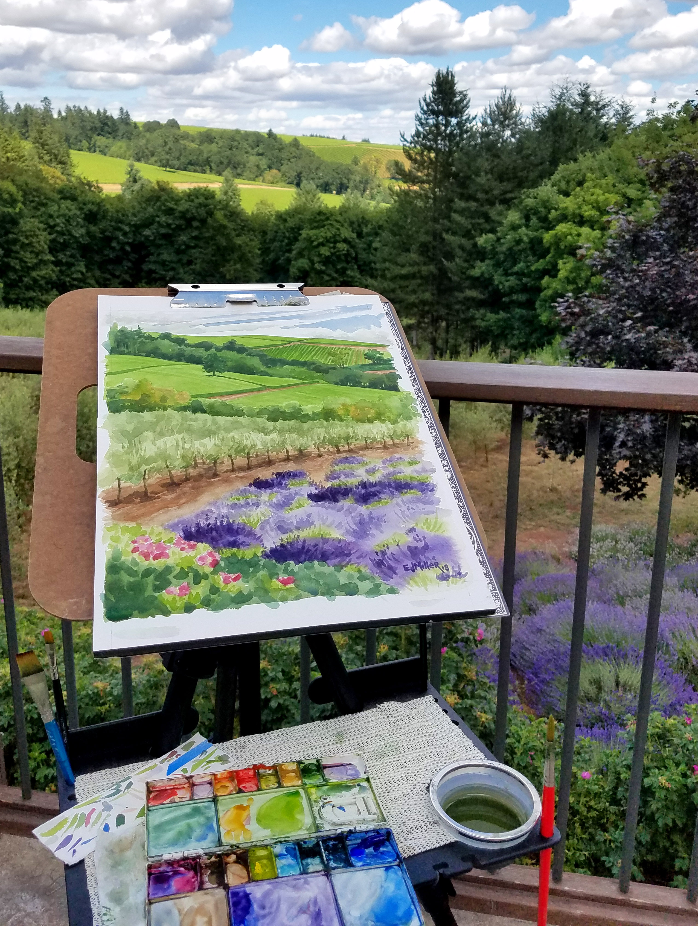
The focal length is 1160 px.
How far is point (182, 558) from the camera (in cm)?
122.0
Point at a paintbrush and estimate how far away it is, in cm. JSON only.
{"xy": [44, 708], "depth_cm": 122.3}
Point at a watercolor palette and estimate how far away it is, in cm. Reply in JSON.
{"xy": [259, 804], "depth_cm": 112.2}
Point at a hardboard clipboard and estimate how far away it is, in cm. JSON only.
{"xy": [80, 476], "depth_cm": 128.2}
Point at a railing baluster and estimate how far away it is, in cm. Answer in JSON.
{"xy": [652, 645], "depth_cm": 176.6}
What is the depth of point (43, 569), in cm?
121.9
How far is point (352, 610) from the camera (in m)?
1.213
